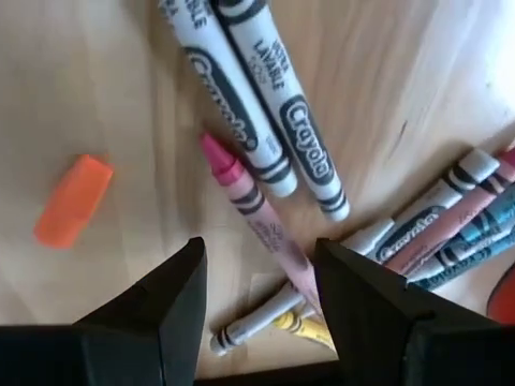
Query: If the blue crayon at pixel [491, 251] is nudged a bit to the right in the camera view, does the horizontal gap between it and the pink crayon at pixel [232, 176] shrink?
A) yes
B) no
Result: B)
Query: If the blue crayon at pixel [491, 251] were put where the pink crayon at pixel [232, 176] is and the pink crayon at pixel [232, 176] where the blue crayon at pixel [491, 251] is, would the pink crayon at pixel [232, 176] be moving away from the camera?
A) no
B) yes
Result: B)
Query: To shift a zoomed-in viewing window from the pink crayon at pixel [232, 176] over to the blue crayon at pixel [491, 251], would the window move right or left?
A) left
B) right
Result: B)
Query: If the image is revealed gradually from the bottom up, which of the blue crayon at pixel [491, 251] or the pink crayon at pixel [232, 176] appears first?
A) the blue crayon
B) the pink crayon
Result: A)
